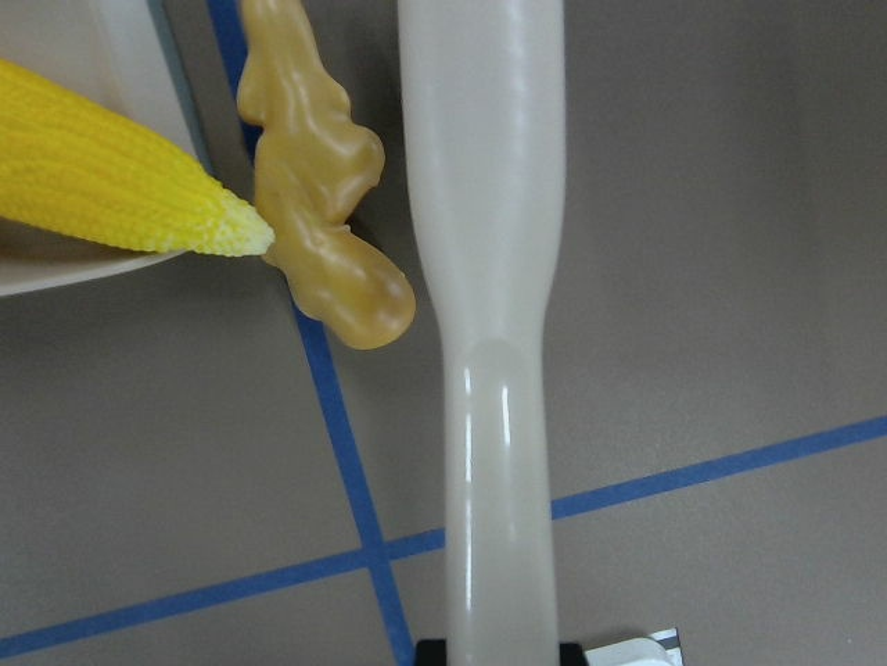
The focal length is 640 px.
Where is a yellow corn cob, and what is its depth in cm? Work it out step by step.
Position in the image: (88, 174)
Edge pixels: (92, 240), (146, 129)
Apparent size = sqrt((146 - 92)^2 + (240 - 129)^2) = 123 px
Actual size ≈ 4.0 cm
Depth = focal length * actual size / apparent size = 640 * 4.0 / 123 = 20.8 cm
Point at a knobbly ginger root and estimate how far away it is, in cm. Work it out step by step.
Position in the image: (319, 160)
Edge pixels: (255, 185), (383, 158)
Apparent size = sqrt((383 - 255)^2 + (185 - 158)^2) = 131 px
Actual size ≈ 4.6 cm
Depth = focal length * actual size / apparent size = 640 * 4.6 / 131 = 22.5 cm
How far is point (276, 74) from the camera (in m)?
0.219
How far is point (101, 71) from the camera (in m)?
0.232
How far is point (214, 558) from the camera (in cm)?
28.6
